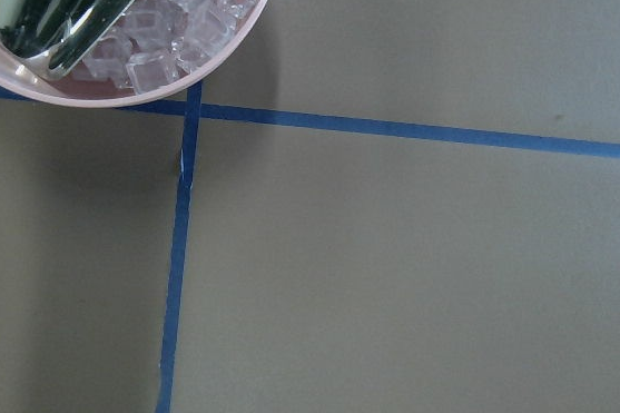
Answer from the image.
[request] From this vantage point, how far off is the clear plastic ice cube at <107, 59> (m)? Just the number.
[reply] 0.297
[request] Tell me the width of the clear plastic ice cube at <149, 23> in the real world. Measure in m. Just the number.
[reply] 0.029
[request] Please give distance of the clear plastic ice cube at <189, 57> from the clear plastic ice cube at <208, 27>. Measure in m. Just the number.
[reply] 0.021
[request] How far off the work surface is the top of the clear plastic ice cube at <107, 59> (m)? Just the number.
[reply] 0.064
